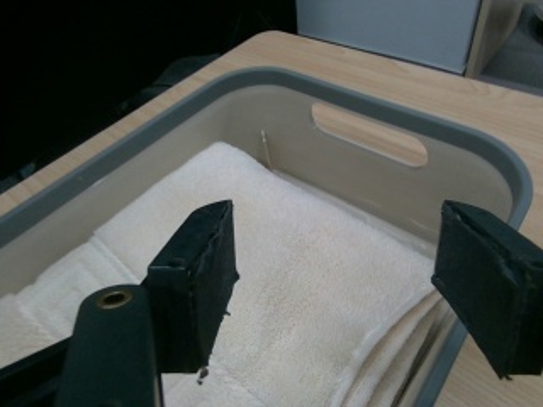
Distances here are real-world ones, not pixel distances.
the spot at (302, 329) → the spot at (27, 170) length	124 cm
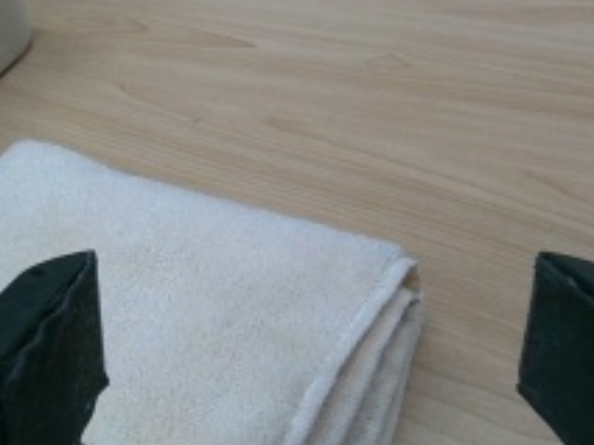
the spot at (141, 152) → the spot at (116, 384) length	15 cm
